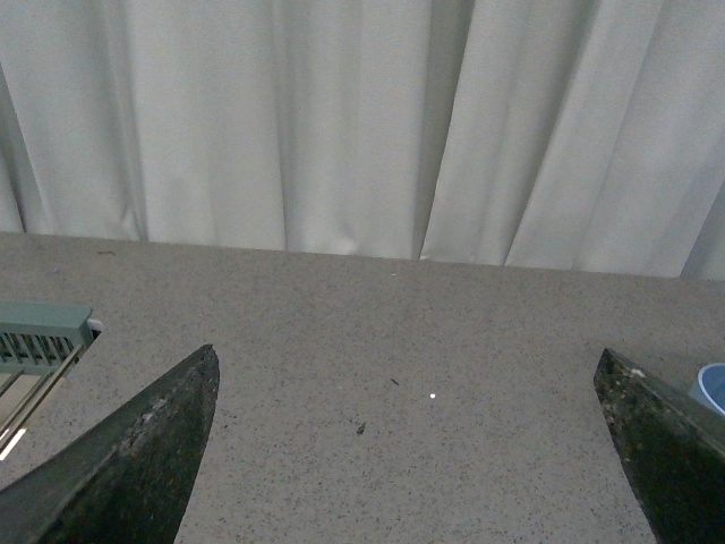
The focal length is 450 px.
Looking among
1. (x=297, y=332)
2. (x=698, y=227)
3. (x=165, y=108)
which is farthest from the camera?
(x=698, y=227)

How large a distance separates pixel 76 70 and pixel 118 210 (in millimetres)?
194

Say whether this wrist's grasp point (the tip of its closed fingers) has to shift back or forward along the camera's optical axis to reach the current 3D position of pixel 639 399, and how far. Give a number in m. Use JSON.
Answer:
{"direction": "back", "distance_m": 0.017}

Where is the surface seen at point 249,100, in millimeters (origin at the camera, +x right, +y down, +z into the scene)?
(-140, -224, 565)

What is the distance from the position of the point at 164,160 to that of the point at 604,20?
56.3cm

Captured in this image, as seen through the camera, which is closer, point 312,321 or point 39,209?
point 312,321

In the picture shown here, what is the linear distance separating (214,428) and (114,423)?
366mm

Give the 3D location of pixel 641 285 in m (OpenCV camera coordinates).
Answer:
(0.411, 0.009, 0.659)

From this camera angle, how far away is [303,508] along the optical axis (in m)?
0.353

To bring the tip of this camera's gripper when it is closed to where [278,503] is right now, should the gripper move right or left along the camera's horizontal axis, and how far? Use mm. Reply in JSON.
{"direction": "left", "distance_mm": 75}

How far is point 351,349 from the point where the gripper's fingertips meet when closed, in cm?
41.0

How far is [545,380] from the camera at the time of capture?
1.594 feet

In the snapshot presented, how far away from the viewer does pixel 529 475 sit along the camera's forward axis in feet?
1.275

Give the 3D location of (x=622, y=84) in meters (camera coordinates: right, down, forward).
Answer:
(0.307, -0.228, 0.527)

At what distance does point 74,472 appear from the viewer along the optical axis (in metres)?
0.063

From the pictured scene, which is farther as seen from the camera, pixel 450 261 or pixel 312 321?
pixel 450 261

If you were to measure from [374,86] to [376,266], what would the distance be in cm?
24.2

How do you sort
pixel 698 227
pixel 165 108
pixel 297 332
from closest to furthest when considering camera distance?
1. pixel 297 332
2. pixel 165 108
3. pixel 698 227

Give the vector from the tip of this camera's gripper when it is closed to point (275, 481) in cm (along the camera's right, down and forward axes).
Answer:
(-7.9, 14.5, 26.8)

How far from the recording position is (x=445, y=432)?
0.421 meters

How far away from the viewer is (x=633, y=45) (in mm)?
506

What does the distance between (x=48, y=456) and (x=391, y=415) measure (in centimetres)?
29.7

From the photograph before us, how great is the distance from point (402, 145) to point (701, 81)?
35.8 centimetres

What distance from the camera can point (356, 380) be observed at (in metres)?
0.469

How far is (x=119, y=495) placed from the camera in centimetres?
6.6

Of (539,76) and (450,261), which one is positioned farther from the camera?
(450,261)

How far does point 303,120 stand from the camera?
590 millimetres
